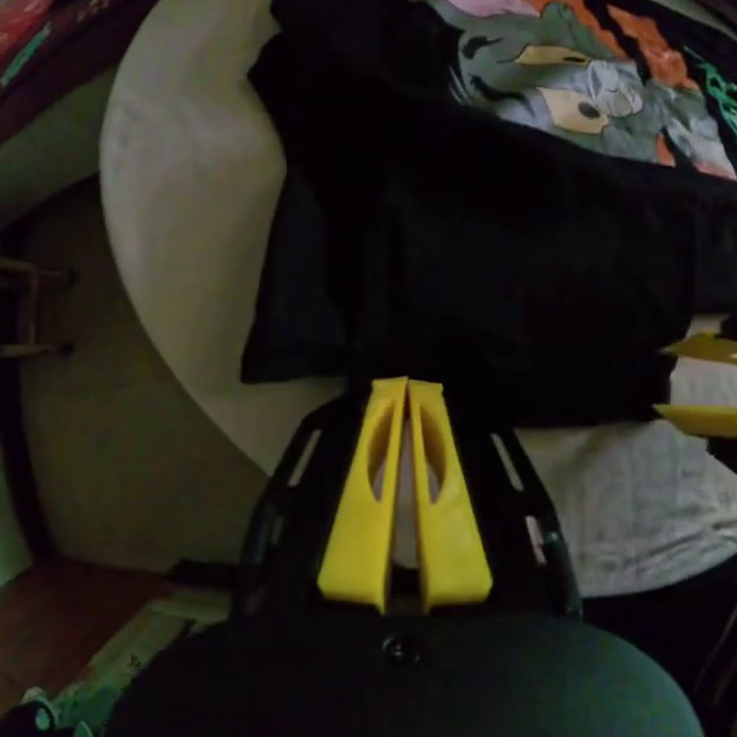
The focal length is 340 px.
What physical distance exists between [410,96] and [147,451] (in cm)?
118.7

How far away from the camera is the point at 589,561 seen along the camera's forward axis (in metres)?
0.165

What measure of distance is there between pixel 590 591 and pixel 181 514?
1.162m

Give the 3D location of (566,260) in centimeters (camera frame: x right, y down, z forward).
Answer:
(10.0, -5.7, 15.3)

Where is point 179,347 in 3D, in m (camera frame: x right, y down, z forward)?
(-0.109, -0.013, 0.182)

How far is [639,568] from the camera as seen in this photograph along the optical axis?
161mm

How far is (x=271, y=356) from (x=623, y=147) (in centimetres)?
24.8

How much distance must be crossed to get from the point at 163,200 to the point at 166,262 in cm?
4.3

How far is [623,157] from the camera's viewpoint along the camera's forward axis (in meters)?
0.153

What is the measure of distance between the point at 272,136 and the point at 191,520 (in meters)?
1.141

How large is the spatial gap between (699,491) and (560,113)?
0.879ft

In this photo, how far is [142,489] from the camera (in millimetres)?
985

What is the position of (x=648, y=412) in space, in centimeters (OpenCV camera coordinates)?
(16.2, 2.4, 15.5)

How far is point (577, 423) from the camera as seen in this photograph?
0.159m

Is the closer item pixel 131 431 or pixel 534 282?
pixel 534 282

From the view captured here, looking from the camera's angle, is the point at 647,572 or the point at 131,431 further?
the point at 131,431

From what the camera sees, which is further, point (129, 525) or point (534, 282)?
point (129, 525)

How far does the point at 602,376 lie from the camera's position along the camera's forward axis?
0.155 m

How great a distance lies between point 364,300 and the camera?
16.2 cm

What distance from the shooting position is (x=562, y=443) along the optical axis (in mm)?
162

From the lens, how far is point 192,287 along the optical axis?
18.0cm
